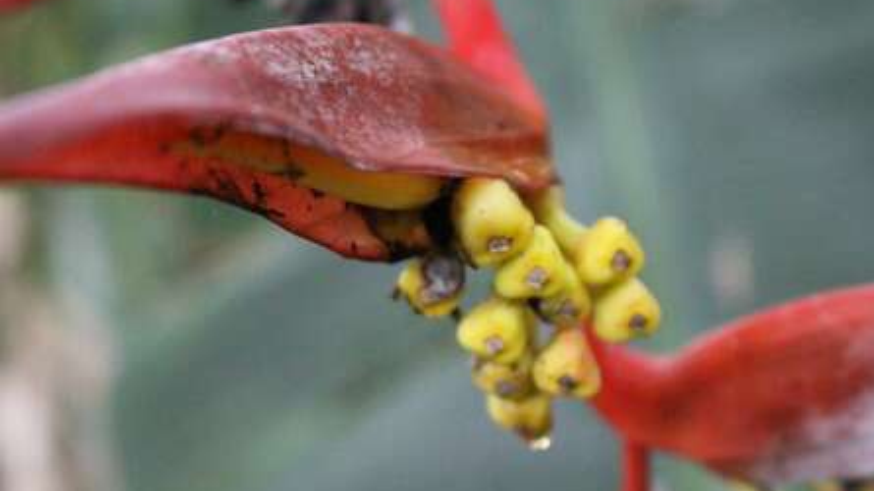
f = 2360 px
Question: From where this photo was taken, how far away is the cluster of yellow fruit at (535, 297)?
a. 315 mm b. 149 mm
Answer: a.

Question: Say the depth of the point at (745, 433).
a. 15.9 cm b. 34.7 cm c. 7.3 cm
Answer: b.

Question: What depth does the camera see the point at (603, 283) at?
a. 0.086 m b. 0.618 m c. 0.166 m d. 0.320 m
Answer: d.

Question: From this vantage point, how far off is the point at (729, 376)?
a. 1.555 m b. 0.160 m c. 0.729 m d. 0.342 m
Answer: d.

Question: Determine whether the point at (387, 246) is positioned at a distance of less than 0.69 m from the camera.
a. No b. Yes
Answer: b.

